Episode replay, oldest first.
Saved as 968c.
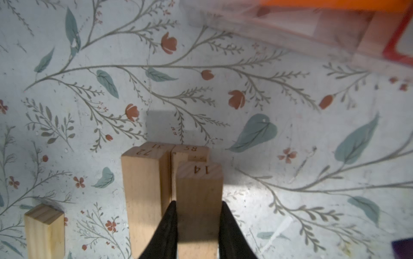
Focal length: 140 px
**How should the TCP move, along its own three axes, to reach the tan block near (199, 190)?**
0.1 cm to the right, 2.6 cm up, 0.9 cm back

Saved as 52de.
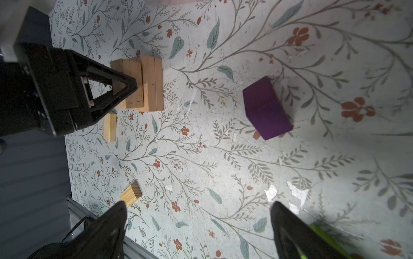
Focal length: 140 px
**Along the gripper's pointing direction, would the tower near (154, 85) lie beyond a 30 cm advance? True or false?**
false

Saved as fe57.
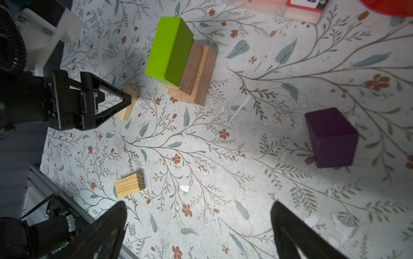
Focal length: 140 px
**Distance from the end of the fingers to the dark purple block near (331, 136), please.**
~13.4 cm

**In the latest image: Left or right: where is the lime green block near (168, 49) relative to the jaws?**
left

